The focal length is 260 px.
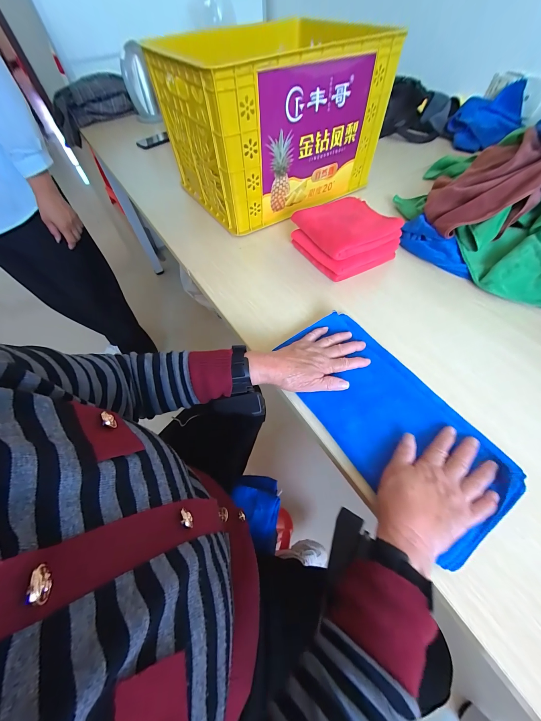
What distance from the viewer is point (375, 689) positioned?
0.581 ft

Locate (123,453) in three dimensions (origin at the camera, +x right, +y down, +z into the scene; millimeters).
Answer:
(-114, 72, 198)

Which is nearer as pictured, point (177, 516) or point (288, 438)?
point (177, 516)

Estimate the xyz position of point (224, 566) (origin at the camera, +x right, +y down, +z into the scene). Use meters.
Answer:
(-0.038, 0.173, 0.214)

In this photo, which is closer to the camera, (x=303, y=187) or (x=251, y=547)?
(x=251, y=547)

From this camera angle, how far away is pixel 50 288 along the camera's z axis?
104.4 cm

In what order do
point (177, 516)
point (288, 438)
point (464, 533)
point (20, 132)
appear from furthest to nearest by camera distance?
point (288, 438) > point (20, 132) > point (464, 533) > point (177, 516)

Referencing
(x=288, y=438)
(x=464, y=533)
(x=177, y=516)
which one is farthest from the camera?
(x=288, y=438)

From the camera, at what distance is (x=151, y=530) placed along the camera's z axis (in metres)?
0.180

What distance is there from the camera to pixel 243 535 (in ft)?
1.212

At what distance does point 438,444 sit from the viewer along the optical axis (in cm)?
32.4

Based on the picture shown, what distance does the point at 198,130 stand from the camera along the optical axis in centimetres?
57.3

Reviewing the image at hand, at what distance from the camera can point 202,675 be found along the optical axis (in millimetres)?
147

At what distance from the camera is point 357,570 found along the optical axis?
0.765ft

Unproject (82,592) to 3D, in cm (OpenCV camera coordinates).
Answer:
(-10.0, 12.3, 13.6)

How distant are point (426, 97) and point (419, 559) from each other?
168.0cm

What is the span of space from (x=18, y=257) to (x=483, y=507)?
1411mm

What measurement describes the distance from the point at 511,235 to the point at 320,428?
58.0cm

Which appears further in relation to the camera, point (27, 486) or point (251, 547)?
point (251, 547)

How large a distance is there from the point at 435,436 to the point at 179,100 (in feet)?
2.795

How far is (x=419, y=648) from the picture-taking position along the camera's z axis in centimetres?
19.7

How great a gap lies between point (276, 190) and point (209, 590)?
73.2 cm

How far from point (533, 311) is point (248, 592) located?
0.668m
